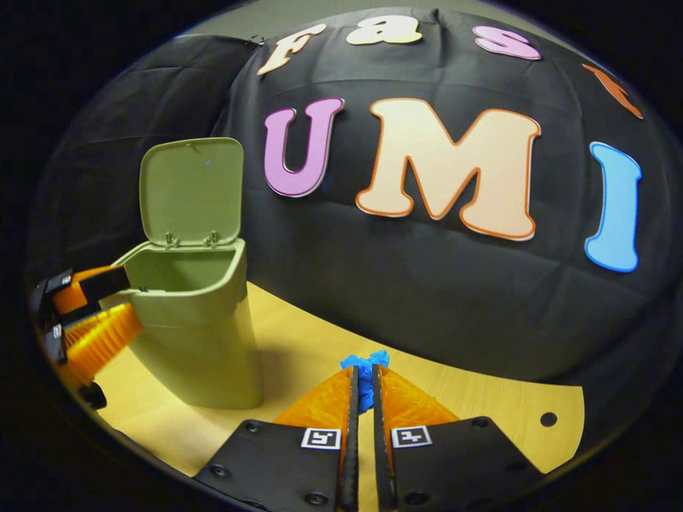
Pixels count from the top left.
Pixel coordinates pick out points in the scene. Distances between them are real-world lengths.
Let me check the distance from the point at column 406, row 426 to the point at column 341, row 261.
roughly 501 millimeters
The point at column 415, row 331 — depth?
503 millimeters, roughly.
I'd like the distance from the camera to the point at column 349, row 397.
Close to 93 millimeters.
Tell me how far it is between the point at column 349, row 397 and the point at column 183, row 243.
I'd say 370 millimeters.
